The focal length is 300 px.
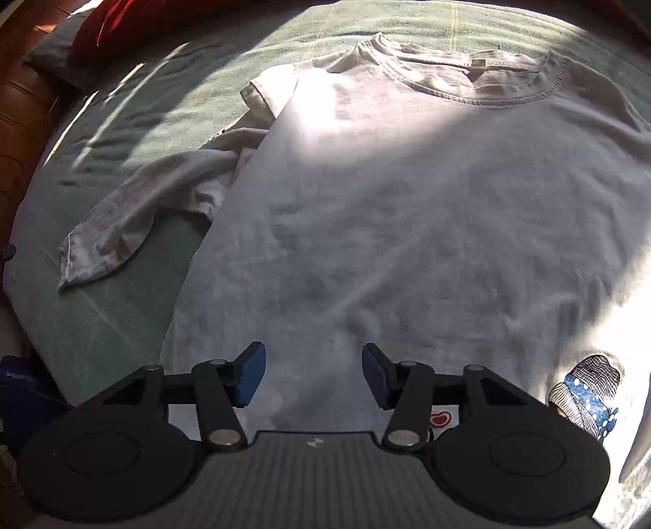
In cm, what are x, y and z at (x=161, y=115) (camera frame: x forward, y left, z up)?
(34.0, 21.7, 23.0)

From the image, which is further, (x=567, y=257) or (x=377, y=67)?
(x=377, y=67)

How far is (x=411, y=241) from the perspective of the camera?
186mm

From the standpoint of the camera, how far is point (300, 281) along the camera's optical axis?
20.9 cm

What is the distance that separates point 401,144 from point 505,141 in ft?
0.266

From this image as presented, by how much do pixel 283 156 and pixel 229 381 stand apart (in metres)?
0.199

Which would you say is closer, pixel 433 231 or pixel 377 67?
pixel 433 231

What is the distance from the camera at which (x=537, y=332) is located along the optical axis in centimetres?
14.5

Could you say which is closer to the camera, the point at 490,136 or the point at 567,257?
the point at 567,257

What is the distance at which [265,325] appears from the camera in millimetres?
213

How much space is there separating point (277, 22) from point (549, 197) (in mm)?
403

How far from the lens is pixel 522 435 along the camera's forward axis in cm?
4.9

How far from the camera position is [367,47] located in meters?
0.230

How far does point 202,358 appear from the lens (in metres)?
0.227

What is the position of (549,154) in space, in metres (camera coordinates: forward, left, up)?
(0.159, -0.170, 0.092)

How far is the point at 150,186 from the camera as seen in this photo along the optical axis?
0.985 feet

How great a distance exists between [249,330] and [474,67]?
0.295 meters

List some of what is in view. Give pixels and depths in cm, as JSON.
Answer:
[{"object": "white T-shirt", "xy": [407, 203], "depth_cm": 19.3}]
